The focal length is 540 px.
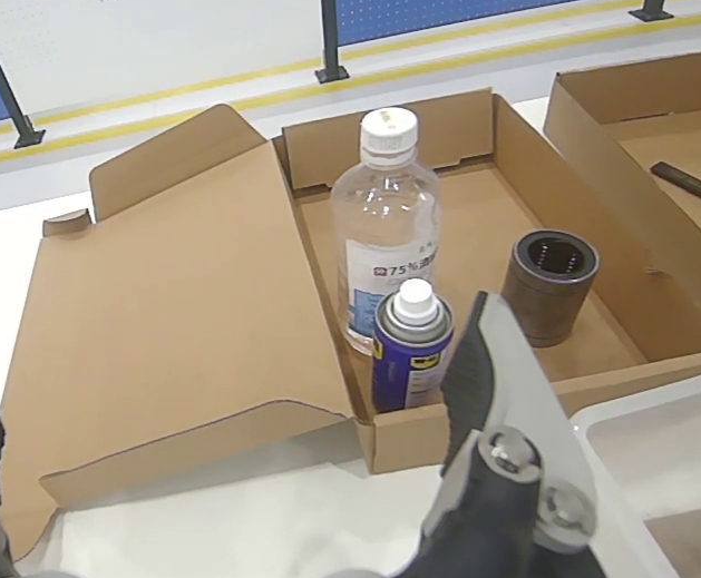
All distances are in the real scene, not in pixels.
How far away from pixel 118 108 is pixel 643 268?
7.831ft

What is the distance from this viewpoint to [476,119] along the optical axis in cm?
55.1

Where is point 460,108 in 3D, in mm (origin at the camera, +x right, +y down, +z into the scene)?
(103, -172, 543)

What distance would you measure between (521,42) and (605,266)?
234.6 centimetres

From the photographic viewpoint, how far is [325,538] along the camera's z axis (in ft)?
1.10

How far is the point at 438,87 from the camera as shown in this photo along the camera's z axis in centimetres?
225.8

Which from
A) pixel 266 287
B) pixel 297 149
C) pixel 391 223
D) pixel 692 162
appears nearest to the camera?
pixel 391 223

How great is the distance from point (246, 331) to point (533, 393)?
0.28 m

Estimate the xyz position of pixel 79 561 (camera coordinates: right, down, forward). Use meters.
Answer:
(-0.167, 0.175, 0.311)

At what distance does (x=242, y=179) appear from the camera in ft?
1.59

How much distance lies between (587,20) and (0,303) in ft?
9.25

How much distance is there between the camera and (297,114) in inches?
86.10

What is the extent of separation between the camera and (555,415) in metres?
0.10

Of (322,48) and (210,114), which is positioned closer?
(210,114)

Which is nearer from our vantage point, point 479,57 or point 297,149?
point 297,149

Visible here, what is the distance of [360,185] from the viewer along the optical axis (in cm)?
32.4

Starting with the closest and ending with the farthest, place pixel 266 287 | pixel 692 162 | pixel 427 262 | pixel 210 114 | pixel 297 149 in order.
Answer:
pixel 427 262, pixel 266 287, pixel 210 114, pixel 297 149, pixel 692 162

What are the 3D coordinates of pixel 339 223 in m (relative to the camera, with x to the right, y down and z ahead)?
(-0.007, -0.041, 0.341)

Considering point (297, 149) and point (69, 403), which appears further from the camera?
point (297, 149)

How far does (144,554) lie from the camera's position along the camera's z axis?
31.8 cm

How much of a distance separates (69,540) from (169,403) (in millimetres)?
110

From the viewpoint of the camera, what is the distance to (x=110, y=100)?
2266 mm

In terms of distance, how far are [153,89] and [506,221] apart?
222.6 centimetres
